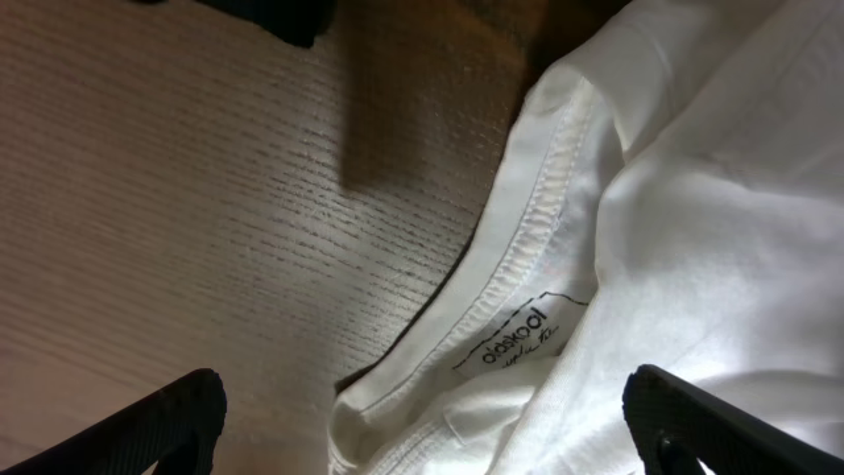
Suppose the gripper slides to the right. Is it moving away from the label at column 529, row 337? Write 1 for yes and 0 for no. 0
Can you tell me whether the gripper should move up or down in the image to get closer to the creased T-shirt at column 654, row 257? up
is the creased T-shirt at column 654, row 257 on the right or left of the robot hand in this shot? right
For moving the label at column 529, row 337 to the creased T-shirt at column 654, row 257, state the direction in the image: up or down. up
If the camera-carrying gripper advances 6 centimetres, do the fingertips stop short of the point even with the creased T-shirt at column 654, row 257? Write 1 for yes and 0 for no. 0
